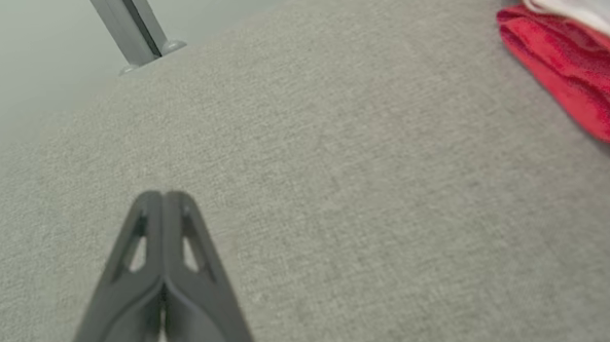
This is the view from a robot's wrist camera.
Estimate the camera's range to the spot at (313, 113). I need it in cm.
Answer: approx. 26.5 cm
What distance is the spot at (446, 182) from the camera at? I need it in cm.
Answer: approx. 21.2 cm
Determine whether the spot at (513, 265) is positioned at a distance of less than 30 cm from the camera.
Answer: yep
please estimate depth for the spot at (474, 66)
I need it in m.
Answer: approx. 0.257 m
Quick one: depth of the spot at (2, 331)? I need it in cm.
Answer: approx. 21.2 cm
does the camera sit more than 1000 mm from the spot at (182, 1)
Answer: nope
